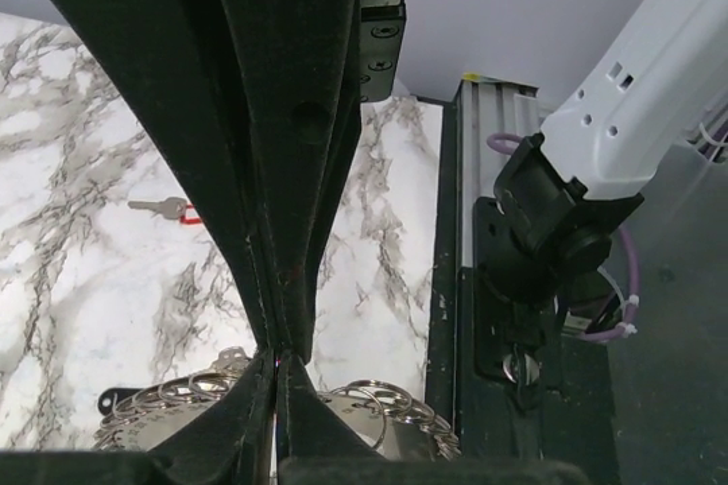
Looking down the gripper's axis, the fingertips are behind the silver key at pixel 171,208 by 29.5 cm.
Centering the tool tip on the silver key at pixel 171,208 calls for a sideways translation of 11.1 cm left.
